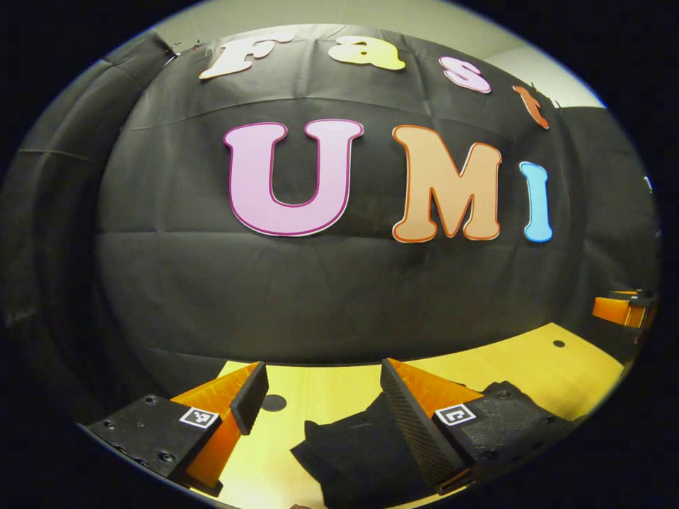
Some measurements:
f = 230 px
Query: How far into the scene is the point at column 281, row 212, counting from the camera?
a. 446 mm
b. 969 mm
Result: a
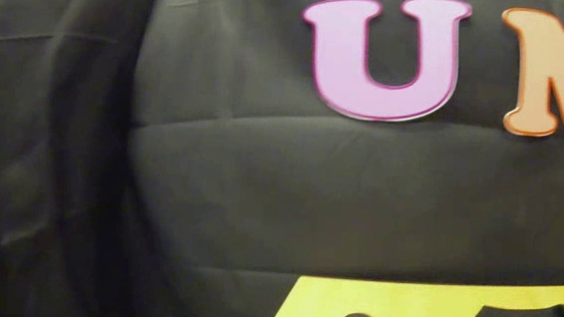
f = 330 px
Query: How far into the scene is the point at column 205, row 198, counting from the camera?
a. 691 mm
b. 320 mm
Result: a
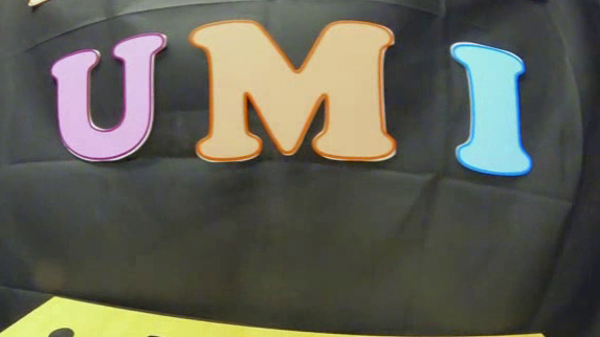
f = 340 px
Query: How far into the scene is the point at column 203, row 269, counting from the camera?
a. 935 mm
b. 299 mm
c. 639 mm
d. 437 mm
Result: c
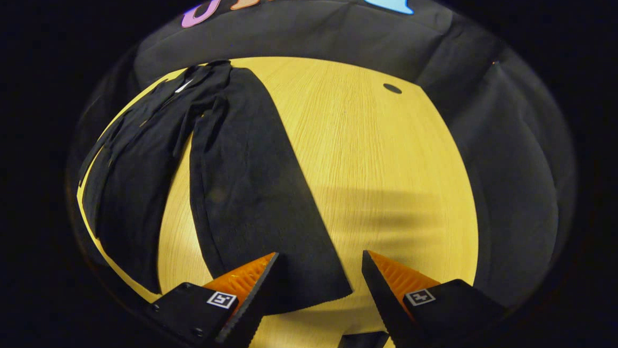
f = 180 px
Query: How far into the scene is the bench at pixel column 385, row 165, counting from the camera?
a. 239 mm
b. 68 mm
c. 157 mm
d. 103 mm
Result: a
